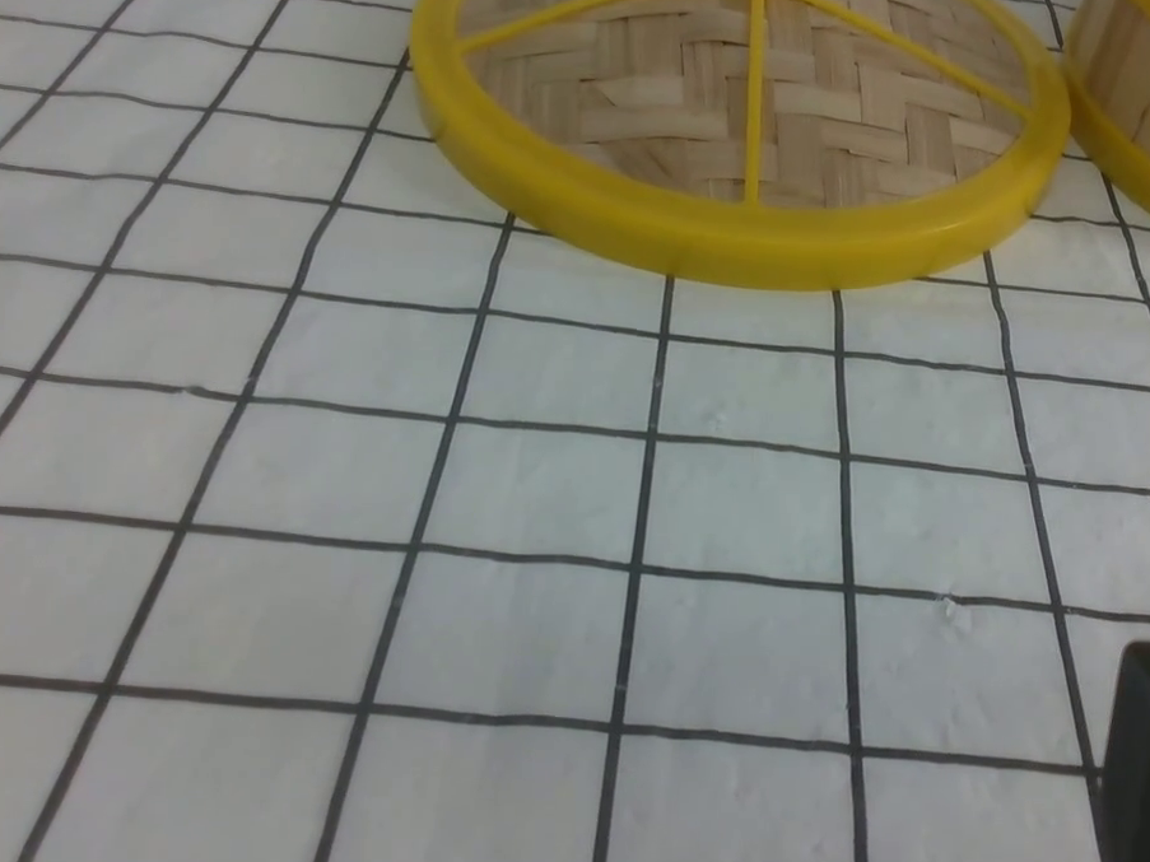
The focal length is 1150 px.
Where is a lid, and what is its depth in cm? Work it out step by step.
Pixel: (740, 103)
Edges: (428, 126), (1067, 126)
Size in pixels = 1067 - 428 = 639 px
Real size ≈ 20.5 cm
Distance from the camera = focal length · real size / size in pixels = 1150 · 20.5 / 639 = 36.9 cm
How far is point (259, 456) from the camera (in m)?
0.260
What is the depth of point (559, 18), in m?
0.365
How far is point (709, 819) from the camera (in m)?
0.214
